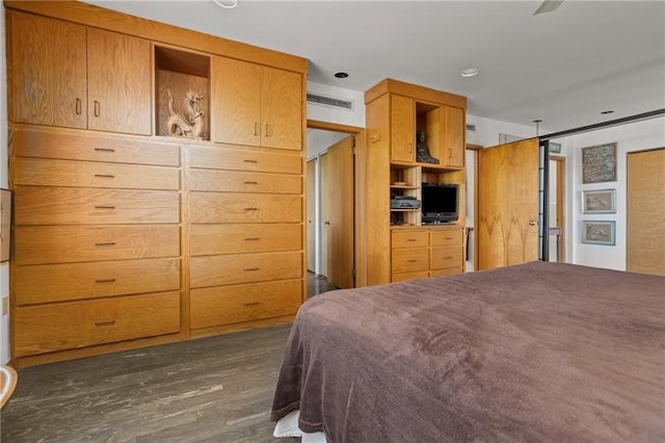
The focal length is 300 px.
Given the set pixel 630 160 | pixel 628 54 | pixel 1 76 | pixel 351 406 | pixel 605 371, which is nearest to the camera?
pixel 605 371

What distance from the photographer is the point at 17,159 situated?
6.63 feet

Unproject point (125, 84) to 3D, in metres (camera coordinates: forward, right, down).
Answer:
(2.32, -1.62, -1.07)

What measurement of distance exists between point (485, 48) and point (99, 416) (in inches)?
155

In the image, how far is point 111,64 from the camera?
229 cm

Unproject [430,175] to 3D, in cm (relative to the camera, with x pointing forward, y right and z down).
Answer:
(419, 139, -65)

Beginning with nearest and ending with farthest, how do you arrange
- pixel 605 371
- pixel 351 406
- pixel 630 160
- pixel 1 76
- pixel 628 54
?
1. pixel 605 371
2. pixel 351 406
3. pixel 1 76
4. pixel 628 54
5. pixel 630 160

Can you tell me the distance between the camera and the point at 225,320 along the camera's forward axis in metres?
2.63

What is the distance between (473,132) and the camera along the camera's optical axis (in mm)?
4668

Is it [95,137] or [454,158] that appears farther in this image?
[454,158]

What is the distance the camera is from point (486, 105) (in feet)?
13.8

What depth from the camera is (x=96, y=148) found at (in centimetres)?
222

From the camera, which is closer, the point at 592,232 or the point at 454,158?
the point at 454,158

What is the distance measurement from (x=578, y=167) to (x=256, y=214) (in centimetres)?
572

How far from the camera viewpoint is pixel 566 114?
15.2 ft

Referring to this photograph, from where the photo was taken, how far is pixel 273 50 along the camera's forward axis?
2801 mm

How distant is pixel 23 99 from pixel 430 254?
3.94 metres

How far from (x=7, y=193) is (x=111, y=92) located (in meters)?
0.98

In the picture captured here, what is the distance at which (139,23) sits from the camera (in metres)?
2.35

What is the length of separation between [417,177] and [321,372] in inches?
118

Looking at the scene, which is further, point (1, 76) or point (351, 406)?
point (1, 76)

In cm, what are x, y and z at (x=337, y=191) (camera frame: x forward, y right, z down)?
(446, 7, -45)

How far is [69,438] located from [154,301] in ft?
3.57
